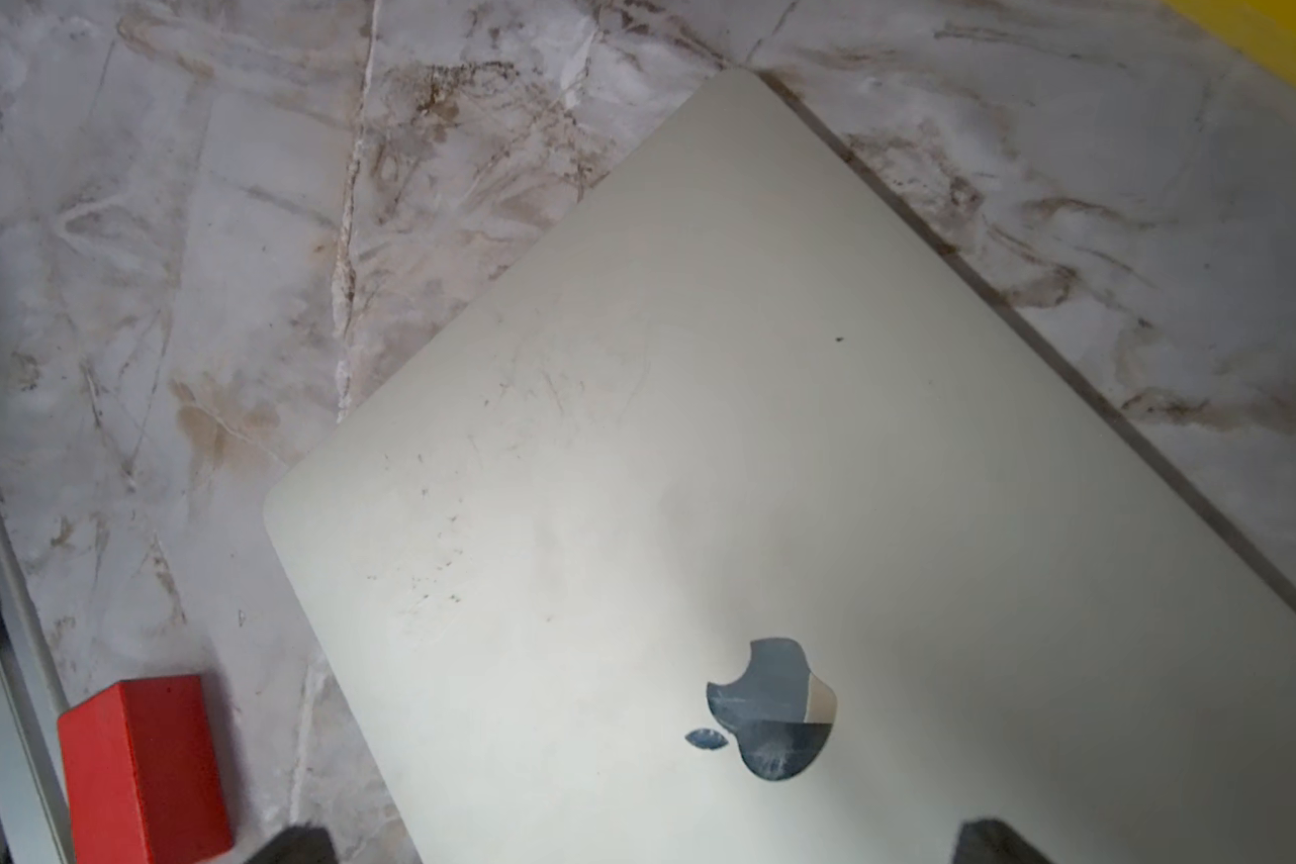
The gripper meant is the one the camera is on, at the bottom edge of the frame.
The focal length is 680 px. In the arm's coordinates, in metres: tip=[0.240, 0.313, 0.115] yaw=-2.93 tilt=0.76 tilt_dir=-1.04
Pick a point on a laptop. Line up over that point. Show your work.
Laptop: at (752, 585)
Where the gripper would land: (749, 762)
Offset right in the image ≈ 0.001 m
Offset up in the image ≈ 0.044 m
Image right, in the arm's axes = (cos(yaw), sin(yaw)) = (cos(-2.93), sin(-2.93)) = (-0.978, -0.210)
Image up, in the arm's axes = (-sin(yaw), cos(yaw)) = (0.210, -0.978)
Move = offset right · image right + offset up · image up = 0.001 · (-0.978, -0.210) + 0.044 · (0.210, -0.978) = (0.008, -0.043) m
New position = tip + move = (0.240, 0.313) + (0.008, -0.043) = (0.248, 0.270) m
Distance to move = √(0.008² + (-0.043)²) = 0.044 m
Lined up before moving (within 0.02 m)? 0.044 ≥ 0.02, so no
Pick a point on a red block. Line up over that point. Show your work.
Red block: at (139, 758)
Where the gripper would land: (749, 762)
Offset right in the image ≈ -0.190 m
Offset up in the image ≈ -0.006 m
Image right, in the arm's axes = (cos(yaw), sin(yaw)) = (cos(-2.93), sin(-2.93)) = (-0.978, -0.210)
Image up, in the arm's axes = (-sin(yaw), cos(yaw)) = (0.210, -0.978)
Move = offset right · image right + offset up · image up = -0.190 · (-0.978, -0.210) + (-0.006) · (0.210, -0.978) = (0.185, 0.046) m
New position = tip + move = (0.240, 0.313) + (0.185, 0.046) = (0.425, 0.359) m
Distance to move = √(0.185² + 0.046²) = 0.191 m
Lined up before moving (within 0.02 m)? 0.191 ≥ 0.02, so no
